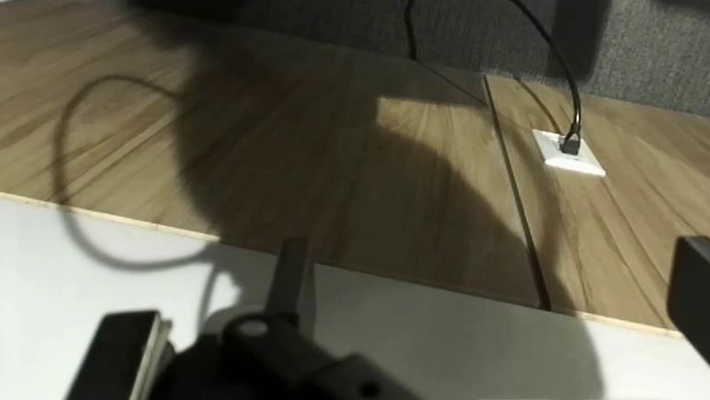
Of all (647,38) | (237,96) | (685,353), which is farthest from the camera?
(647,38)

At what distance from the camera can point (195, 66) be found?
106.8 cm

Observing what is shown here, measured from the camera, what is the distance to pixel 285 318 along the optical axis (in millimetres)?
120

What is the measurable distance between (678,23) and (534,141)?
21.47 inches

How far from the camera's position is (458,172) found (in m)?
0.824

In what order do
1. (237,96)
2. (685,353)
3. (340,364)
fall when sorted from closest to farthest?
(340,364)
(685,353)
(237,96)

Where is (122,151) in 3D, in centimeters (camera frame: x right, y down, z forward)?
(-24.9, -5.2, 71.7)

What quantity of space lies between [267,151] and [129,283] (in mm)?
318

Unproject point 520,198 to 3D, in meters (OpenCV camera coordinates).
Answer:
(0.196, -0.002, 0.774)

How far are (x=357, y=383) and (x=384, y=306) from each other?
0.438 m

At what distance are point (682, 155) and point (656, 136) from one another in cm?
9.9

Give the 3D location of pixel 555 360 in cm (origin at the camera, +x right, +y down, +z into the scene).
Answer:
(15.2, 12.1, 49.5)

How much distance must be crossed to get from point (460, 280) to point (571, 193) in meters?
0.305

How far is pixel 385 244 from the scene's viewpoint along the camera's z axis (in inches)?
24.35

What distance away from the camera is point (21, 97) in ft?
2.673

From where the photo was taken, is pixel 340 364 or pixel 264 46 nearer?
pixel 340 364

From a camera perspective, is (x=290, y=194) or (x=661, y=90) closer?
(x=290, y=194)

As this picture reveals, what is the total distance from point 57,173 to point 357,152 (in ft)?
1.126

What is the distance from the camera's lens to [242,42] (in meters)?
1.264

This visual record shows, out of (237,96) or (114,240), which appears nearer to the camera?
(114,240)

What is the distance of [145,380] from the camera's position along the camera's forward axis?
0.098 m

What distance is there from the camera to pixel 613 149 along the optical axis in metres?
1.014

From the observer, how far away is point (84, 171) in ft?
2.155
